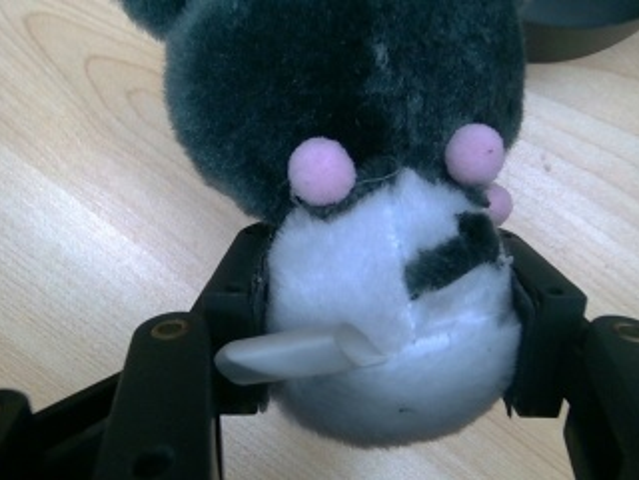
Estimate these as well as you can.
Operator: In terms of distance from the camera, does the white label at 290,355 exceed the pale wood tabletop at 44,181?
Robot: No.
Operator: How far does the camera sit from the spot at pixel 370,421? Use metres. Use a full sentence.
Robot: Along the camera's viewing axis, the spot at pixel 370,421 is 0.078 metres out.
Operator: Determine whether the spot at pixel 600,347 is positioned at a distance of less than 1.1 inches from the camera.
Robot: No.
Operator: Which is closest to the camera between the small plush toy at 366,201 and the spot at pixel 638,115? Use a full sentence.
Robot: In this photo, of the small plush toy at 366,201 and the spot at pixel 638,115, the one closer to the camera is the small plush toy at 366,201.
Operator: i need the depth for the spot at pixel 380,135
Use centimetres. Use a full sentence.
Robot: Looking through the camera, the spot at pixel 380,135 is about 7.5 centimetres away.
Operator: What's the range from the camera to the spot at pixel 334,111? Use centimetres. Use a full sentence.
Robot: The range from the camera to the spot at pixel 334,111 is 7.4 centimetres.
